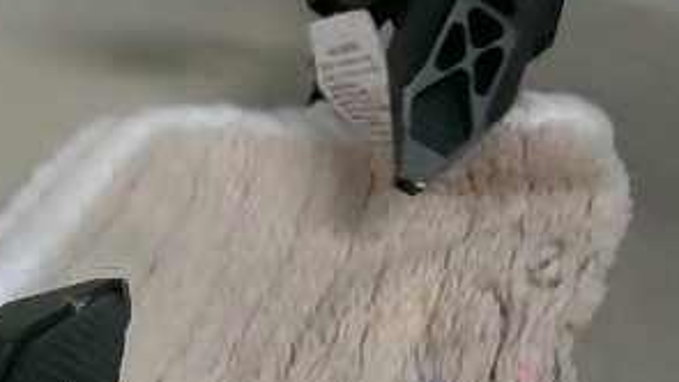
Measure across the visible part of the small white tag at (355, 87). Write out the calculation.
Real span ≈ 3.1 cm
Edges: (344, 15), (362, 131)
Apparent span = √((362 - 344)² + (131 - 15)²) = 117 px
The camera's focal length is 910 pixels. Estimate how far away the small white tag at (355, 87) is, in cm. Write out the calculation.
Distance from the camera = focal length × real span / apparent span = 910 × 3.1 / 117 = 24.1 cm
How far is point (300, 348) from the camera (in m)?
0.193
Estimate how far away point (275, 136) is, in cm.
25.2
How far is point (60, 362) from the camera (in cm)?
8.3
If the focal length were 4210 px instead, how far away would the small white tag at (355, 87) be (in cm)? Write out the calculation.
Distance from the camera = focal length × real span / apparent span = 4210 × 3.1 / 117 = 111.5 cm
